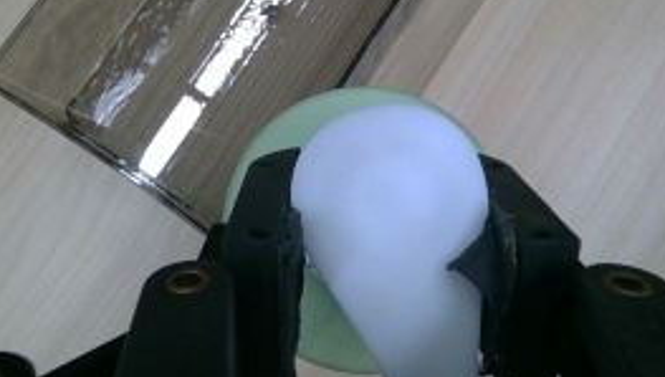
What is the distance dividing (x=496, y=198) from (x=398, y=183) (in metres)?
0.016

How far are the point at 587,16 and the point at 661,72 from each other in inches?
2.23

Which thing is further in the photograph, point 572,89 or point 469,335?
point 572,89

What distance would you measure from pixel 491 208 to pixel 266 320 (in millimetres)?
41

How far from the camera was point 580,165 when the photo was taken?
0.333 meters

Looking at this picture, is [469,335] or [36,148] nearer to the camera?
[469,335]

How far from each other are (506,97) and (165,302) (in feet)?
1.013

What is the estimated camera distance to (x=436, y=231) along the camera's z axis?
91 millimetres

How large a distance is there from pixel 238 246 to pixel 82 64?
30.4 centimetres

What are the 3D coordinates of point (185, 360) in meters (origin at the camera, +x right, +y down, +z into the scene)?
(-0.015, 0.018, 0.058)

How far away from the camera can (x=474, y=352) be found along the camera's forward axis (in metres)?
0.091

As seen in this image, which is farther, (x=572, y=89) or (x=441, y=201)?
(x=572, y=89)

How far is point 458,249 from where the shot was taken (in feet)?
0.299

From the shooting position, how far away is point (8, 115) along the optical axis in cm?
34.4

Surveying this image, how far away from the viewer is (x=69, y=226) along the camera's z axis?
1.104 ft

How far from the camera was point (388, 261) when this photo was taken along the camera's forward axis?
9.1 cm

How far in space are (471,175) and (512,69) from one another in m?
0.271

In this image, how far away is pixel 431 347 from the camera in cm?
9.1

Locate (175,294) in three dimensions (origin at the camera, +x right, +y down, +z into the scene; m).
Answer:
(-0.020, 0.013, 0.069)

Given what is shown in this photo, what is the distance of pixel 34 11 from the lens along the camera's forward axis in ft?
0.882

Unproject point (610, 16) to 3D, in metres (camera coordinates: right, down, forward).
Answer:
(0.176, -0.109, 0.343)
